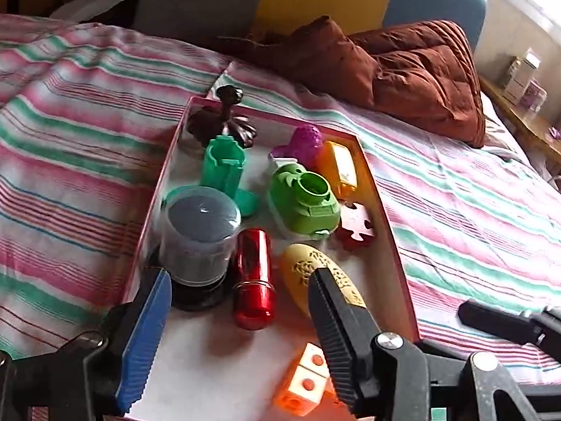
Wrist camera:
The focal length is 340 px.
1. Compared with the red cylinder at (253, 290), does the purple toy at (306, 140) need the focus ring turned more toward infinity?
yes
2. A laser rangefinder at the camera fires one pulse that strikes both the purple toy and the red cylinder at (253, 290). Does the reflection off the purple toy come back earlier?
no
